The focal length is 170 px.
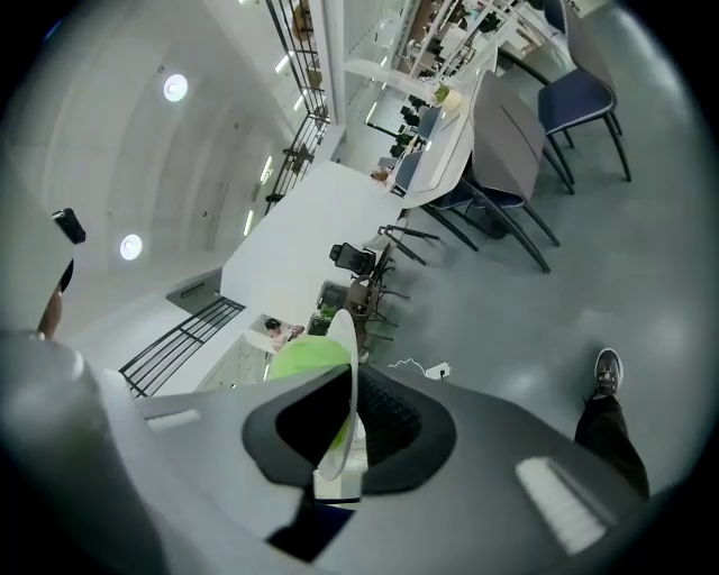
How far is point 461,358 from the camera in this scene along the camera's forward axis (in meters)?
1.042

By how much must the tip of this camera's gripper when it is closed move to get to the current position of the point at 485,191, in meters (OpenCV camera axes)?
(0.534, -0.429, 0.436)

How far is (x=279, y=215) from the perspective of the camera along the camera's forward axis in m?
3.442

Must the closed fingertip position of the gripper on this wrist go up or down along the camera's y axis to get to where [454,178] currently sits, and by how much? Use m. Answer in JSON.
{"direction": "up", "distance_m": 0.426}

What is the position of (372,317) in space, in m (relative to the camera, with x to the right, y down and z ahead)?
(0.256, 0.523, 2.631)

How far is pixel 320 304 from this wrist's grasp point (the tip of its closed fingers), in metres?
3.449

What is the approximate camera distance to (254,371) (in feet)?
14.652

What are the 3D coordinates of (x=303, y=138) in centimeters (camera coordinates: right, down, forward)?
(-166.6, -465.4, 434.7)

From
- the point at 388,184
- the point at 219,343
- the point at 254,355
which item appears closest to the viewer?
the point at 388,184

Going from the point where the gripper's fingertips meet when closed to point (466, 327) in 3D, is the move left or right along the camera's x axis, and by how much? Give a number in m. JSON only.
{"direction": "right", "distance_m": 0.823}

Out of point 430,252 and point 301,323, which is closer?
point 430,252

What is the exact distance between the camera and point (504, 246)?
0.962 meters

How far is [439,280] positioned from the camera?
165.3 centimetres

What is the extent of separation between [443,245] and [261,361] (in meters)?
5.497

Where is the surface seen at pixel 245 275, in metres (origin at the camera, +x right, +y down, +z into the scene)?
(-2.767, -0.207, 3.832)

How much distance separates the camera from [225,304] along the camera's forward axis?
411.1 cm

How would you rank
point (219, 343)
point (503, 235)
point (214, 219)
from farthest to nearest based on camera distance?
point (214, 219) → point (219, 343) → point (503, 235)

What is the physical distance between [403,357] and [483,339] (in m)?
0.956

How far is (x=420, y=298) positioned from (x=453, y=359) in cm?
87.7

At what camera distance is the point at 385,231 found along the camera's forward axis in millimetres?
1853

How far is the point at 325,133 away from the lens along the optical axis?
4.109 metres

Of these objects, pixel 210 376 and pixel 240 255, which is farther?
pixel 240 255

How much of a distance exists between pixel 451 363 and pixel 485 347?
0.316 m

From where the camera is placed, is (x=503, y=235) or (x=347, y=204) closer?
(x=503, y=235)

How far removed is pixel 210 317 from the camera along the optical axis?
136.59 inches

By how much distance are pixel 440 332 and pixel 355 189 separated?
3254 millimetres

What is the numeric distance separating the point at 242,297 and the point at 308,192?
10.258 ft
